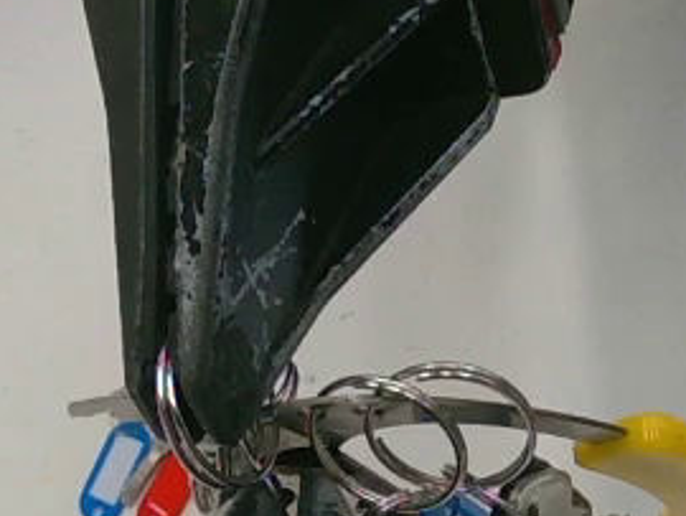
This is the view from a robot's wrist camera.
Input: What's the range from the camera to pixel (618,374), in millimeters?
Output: 345 millimeters.
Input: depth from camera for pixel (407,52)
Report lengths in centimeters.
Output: 16.5 centimeters.
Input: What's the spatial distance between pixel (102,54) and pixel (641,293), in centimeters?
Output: 26.3 centimeters.
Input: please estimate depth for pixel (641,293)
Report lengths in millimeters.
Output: 357 millimeters.
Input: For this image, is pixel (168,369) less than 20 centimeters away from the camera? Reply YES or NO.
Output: YES.
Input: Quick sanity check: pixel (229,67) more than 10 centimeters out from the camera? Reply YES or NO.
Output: YES.
